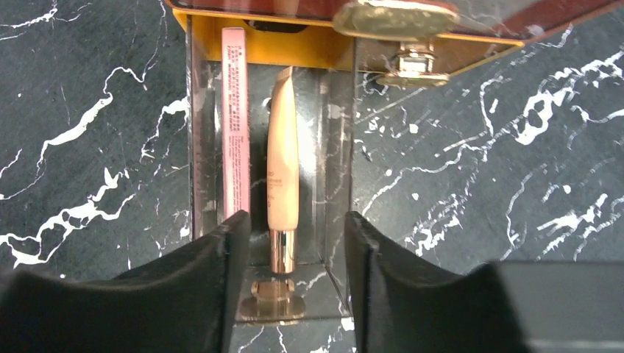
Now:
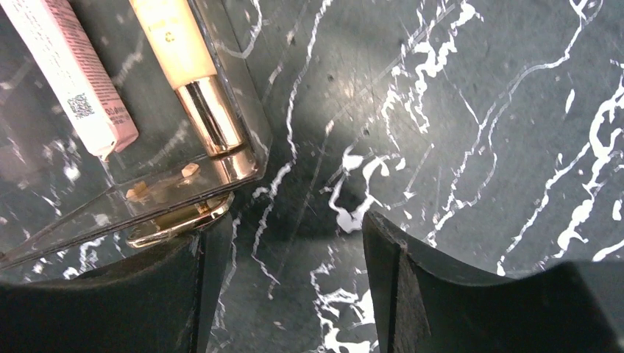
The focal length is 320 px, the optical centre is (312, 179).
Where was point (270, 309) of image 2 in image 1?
out of view
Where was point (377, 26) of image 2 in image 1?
[405, 211]
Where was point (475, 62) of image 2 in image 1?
[452, 249]
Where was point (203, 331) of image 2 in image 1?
on the gripper
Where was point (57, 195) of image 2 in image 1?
[167, 243]
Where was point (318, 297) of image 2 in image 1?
out of view
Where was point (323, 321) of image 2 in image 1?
out of view
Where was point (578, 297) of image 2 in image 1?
on the gripper
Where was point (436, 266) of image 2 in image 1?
on the gripper
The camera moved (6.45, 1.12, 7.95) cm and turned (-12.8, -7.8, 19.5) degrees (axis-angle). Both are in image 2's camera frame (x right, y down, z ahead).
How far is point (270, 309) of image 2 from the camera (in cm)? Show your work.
In image 1: out of view, so can't triangulate
Depth ≈ 17.3 cm
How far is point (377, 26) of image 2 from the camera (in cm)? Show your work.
In image 1: (405, 211)
Lens distortion: small
With the camera's turn undone = (405, 211) rotated by (12.8, 7.8, -19.5) degrees = (449, 97)
Shift in x = 449 - 377 = 72 px
Pixels from centre = 449 - 312 = 137 px
Depth = (focal length * move right - pixels from centre * move ahead) / shift = (320 * 6.45 - 137 * 7.95) / 72 = (2064 - 1089.15) / 72 = 974.85 / 72 = 13.5 cm
